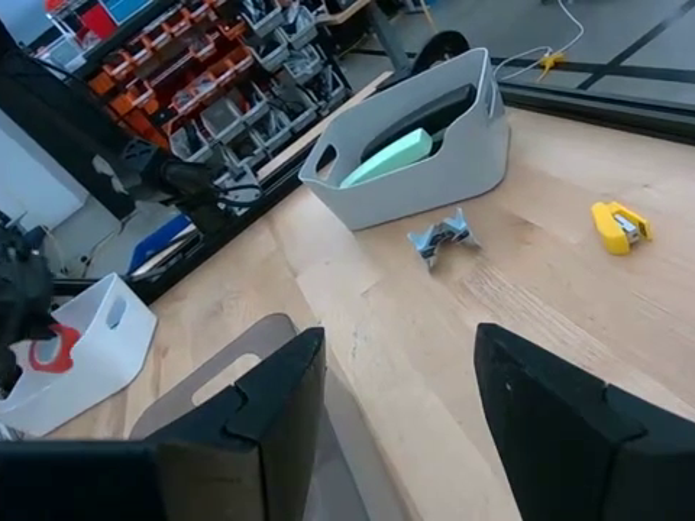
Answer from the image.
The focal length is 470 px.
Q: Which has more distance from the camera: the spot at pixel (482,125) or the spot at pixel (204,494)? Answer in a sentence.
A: It's the spot at pixel (482,125).
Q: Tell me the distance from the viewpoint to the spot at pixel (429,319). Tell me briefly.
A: Roughly 14.1 in from the viewpoint.
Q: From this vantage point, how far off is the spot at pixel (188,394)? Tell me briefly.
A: 13.0 in from the camera.
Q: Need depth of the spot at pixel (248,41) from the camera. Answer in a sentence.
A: I'd say 82.6 in.
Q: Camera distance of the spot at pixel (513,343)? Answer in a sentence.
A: I'd say 3.6 in.
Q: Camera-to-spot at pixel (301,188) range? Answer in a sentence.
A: It's about 27.0 in away.
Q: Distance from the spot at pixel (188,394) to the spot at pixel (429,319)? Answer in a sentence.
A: I get 7.2 in.
